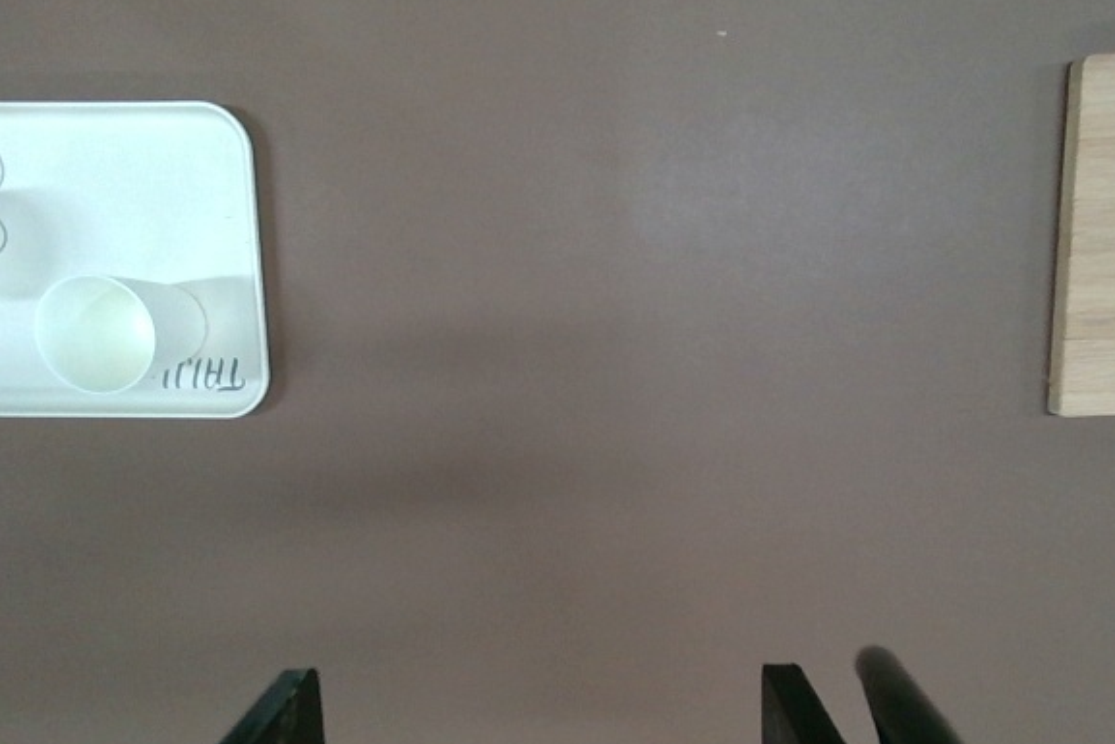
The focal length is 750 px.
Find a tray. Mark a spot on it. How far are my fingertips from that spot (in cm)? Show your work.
Where the fingertips would meet: pixel (540, 677), depth ≈ 16.4 cm
Tray: pixel (136, 190), depth ≈ 52.4 cm
Ahead = object depth - fingertip depth = 52.4 - 16.4 = 36.0 cm
Right of the fingertips ≈ -31.0 cm
Down from the fingertips ≈ -21.2 cm
Straight-line distance = sqrt(ahead^2 + right^2 + down^2) = sqrt(36.0^2 + (-31.0)^2 + (-21.2)^2) = 52.0 cm
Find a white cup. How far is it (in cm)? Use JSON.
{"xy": [107, 329], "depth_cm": 51.2}
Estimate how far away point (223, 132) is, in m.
0.513
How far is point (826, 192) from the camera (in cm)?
51.2
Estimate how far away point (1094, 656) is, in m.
0.573
